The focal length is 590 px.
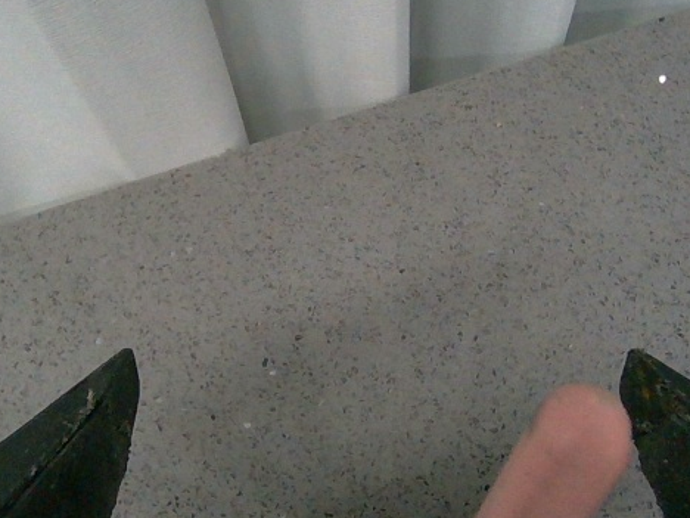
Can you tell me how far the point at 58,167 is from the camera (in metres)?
0.32

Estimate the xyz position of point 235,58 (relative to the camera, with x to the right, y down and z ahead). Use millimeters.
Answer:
(-64, -117, 334)

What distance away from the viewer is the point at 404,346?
27.5 cm

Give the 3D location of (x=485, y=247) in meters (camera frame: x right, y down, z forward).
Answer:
(0.071, -0.006, 0.299)

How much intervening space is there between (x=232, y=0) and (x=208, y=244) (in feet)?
0.43

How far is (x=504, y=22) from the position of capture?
0.37 metres

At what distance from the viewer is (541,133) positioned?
33.2 cm

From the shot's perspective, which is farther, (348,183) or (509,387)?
(348,183)

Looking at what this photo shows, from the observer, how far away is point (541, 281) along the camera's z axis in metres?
0.29

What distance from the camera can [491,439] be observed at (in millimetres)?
253

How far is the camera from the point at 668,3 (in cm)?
40.0

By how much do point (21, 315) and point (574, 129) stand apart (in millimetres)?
315

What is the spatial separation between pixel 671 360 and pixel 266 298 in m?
0.19

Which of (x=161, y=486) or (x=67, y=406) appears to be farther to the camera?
(x=161, y=486)

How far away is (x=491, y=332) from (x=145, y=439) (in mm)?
164

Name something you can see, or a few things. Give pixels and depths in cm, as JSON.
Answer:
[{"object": "chopstick", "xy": [543, 493], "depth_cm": 5.3}]

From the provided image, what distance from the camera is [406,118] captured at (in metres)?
0.34
